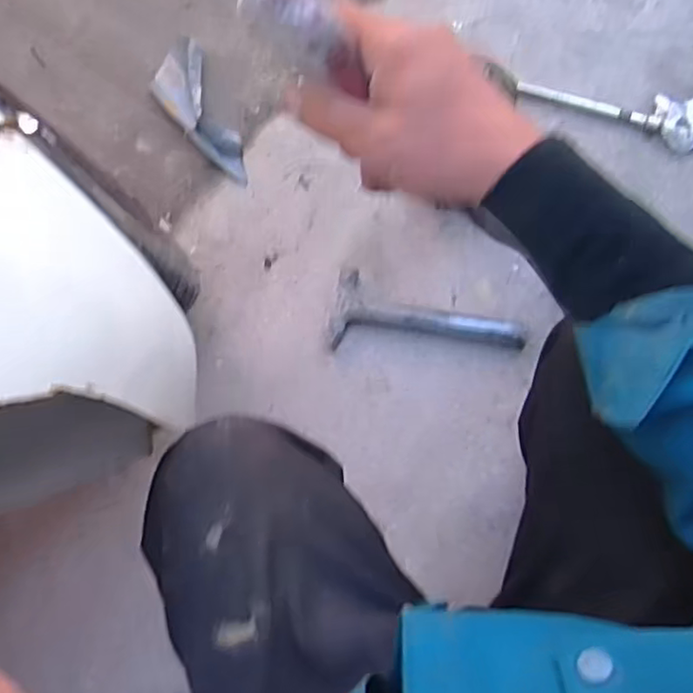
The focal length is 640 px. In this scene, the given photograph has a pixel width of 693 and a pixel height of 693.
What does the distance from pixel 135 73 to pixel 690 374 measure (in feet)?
3.398

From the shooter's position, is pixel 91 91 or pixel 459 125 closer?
pixel 459 125

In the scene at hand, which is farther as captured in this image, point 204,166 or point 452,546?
point 204,166

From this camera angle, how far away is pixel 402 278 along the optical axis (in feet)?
3.167

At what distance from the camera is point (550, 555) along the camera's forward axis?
1.451 feet

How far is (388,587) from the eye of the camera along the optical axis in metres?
0.542

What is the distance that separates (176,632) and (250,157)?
734 mm

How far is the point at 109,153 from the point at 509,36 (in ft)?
2.253

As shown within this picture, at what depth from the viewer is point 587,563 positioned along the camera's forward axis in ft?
1.362

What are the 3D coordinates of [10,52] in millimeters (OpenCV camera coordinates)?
(-539, -479, 1076)

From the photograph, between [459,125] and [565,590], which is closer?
[459,125]

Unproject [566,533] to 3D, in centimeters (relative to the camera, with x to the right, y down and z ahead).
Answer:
(15.2, 12.8, 43.0)

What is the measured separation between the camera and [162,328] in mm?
553

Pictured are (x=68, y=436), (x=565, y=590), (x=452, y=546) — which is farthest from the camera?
(x=68, y=436)

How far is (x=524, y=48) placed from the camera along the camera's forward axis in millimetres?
1021

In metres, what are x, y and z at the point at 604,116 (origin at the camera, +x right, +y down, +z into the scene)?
(0.404, -0.360, 0.944)

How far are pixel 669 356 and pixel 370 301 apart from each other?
0.669 m

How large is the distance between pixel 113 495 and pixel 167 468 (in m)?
0.447

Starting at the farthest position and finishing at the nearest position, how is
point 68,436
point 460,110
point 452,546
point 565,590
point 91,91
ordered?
point 91,91
point 68,436
point 452,546
point 565,590
point 460,110

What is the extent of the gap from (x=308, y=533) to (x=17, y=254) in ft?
0.987

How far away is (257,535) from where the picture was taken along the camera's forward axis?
1.706ft

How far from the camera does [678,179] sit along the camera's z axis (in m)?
0.898

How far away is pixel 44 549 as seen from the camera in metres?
0.958
